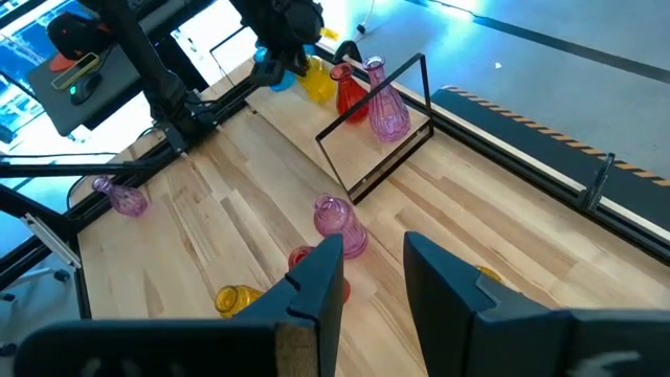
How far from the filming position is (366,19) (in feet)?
8.218

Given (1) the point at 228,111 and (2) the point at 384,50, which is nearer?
(1) the point at 228,111

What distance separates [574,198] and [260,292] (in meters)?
0.470

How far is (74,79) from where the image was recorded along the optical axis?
106.1cm

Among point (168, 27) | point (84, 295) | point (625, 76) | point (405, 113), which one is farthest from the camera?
point (625, 76)

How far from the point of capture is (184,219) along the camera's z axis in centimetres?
70.8

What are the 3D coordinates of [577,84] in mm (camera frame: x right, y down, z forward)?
(1134, -504, 1631)

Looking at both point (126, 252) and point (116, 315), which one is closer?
point (116, 315)

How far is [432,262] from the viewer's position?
0.081m

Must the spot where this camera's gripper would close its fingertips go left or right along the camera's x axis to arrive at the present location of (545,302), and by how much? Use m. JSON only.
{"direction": "right", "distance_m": 0.249}

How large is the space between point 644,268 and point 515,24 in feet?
6.605

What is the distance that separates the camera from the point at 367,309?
49.4cm

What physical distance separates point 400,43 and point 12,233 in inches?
84.01

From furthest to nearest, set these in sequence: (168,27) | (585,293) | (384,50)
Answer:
1. (384,50)
2. (168,27)
3. (585,293)

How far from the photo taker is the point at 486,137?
0.577 metres

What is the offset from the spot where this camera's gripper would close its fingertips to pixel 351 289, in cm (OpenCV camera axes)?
(0.2, 13.6, 40.9)

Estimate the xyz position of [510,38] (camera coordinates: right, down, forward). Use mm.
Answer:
(963, -864, 1944)

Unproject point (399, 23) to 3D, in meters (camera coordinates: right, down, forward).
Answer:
(0.393, -1.148, 2.360)

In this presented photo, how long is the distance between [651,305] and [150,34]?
1261 mm

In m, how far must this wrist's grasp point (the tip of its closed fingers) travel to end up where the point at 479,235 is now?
0.442

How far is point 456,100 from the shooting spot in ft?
5.847

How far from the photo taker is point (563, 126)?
1532mm

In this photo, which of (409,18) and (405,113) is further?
(409,18)

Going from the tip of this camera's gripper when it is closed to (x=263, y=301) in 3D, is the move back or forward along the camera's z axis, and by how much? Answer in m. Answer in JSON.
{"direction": "back", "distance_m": 0.046}

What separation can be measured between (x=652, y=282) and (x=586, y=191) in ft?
0.421

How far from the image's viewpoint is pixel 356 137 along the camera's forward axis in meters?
0.624

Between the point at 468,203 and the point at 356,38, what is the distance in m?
2.165
